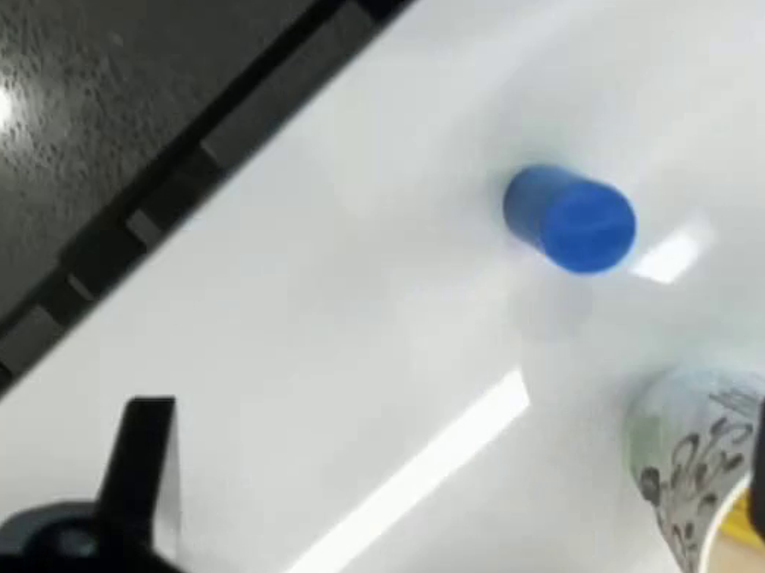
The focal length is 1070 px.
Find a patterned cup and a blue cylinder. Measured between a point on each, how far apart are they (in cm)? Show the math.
Patterned cup: at (698, 463), depth ≈ 32.3 cm
Blue cylinder: at (572, 219), depth ≈ 33.0 cm
Difference across the image ≈ 8.2 cm
Depth difference = 33.0 - 32.3 = 0.7 cm
Total distance = √(difference across the image² + depth difference²) = √(8.2² + 0.7²) = 8.2 cm
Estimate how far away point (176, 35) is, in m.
1.222
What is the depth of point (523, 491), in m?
0.423
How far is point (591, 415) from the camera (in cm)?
41.4
